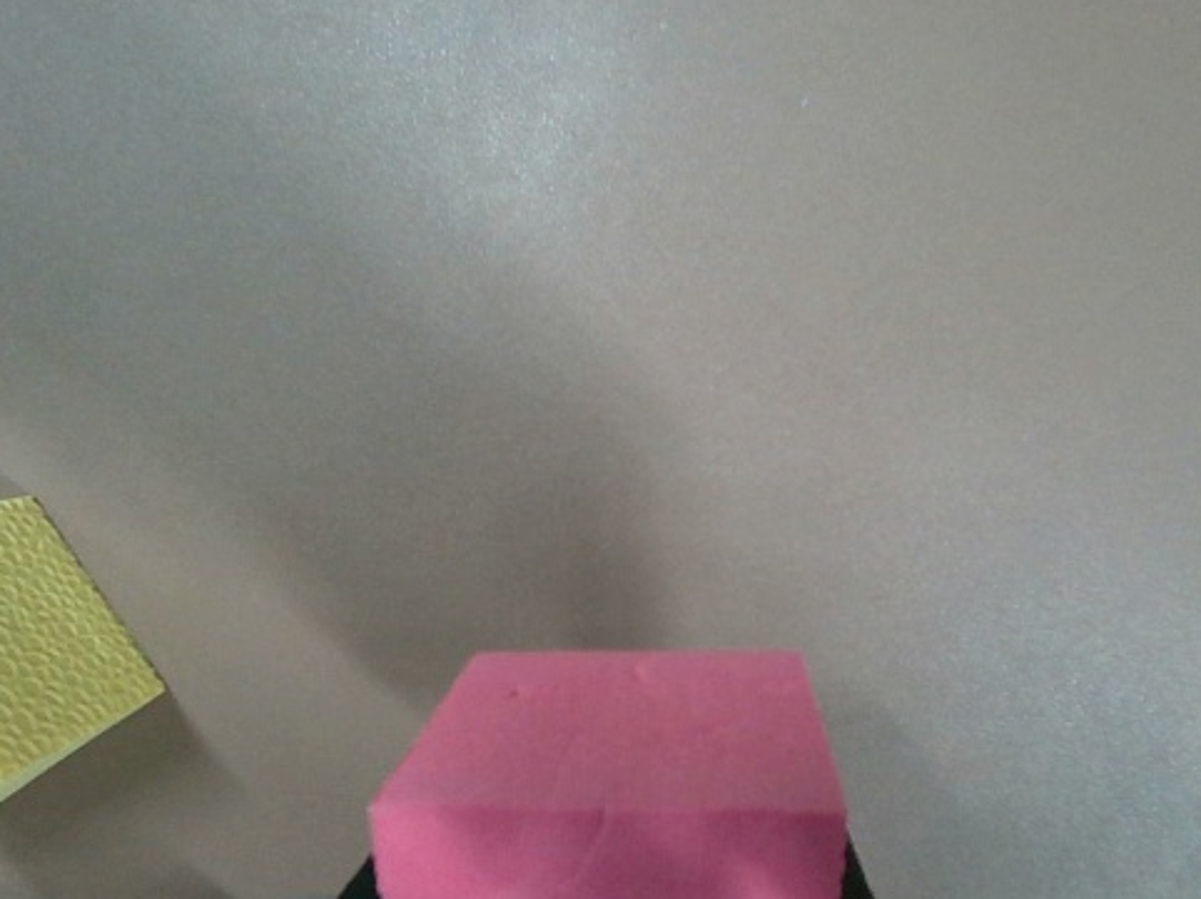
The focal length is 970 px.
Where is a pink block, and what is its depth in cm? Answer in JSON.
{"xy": [611, 830], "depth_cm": 11.5}
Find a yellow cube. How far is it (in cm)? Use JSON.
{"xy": [8, 661], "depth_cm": 20.8}
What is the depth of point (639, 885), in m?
0.116
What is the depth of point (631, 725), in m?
0.139
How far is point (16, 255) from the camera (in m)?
0.229
